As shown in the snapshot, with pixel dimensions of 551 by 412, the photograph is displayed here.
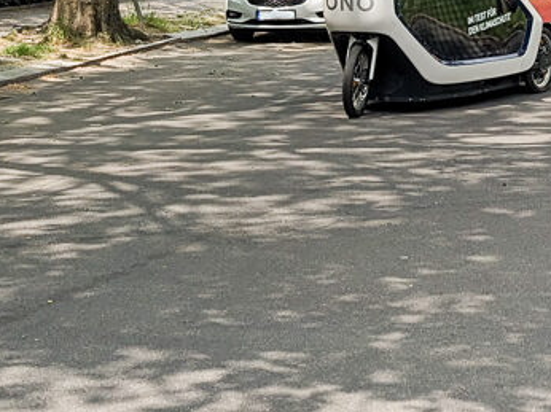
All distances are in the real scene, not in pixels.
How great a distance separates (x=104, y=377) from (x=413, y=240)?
9.89 ft

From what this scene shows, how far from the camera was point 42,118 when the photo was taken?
1388 centimetres

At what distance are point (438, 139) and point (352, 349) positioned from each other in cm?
613

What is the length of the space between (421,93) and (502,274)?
6.47m

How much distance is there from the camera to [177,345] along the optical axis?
6611mm

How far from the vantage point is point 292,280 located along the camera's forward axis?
7.79m

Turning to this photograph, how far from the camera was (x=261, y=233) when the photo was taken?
29.3 ft

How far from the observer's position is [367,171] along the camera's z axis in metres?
11.0

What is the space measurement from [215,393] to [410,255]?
8.59ft

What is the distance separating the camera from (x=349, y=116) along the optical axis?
45.3 ft

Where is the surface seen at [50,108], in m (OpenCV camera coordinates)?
(-2.19, -0.94, 14.53)

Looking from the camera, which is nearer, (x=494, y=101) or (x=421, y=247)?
(x=421, y=247)

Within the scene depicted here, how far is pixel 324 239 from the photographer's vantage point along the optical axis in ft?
28.8

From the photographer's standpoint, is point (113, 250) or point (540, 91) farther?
point (540, 91)

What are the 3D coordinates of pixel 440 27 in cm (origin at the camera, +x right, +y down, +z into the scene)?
(153, -166, 1408)

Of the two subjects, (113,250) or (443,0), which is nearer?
(113,250)

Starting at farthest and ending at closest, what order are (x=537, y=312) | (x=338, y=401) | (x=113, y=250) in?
(x=113, y=250)
(x=537, y=312)
(x=338, y=401)

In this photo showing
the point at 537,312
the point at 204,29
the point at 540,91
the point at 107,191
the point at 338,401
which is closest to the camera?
the point at 338,401

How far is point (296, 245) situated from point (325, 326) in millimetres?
1691

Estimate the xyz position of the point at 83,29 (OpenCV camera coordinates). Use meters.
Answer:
(-2.51, -2.31, 19.63)

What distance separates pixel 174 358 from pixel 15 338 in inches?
31.7

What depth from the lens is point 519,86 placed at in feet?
51.4

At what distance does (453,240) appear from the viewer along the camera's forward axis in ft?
28.5
